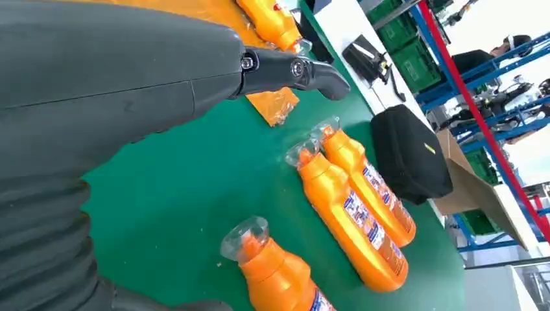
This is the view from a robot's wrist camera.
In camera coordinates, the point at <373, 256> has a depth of 45.4 centimetres.
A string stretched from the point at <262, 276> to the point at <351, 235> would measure 19.9 centimetres.
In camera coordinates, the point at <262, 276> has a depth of 30.6 centimetres.
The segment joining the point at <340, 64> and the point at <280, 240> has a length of 58.7 centimetres.
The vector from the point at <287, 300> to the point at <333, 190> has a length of 18.9 centimetres.
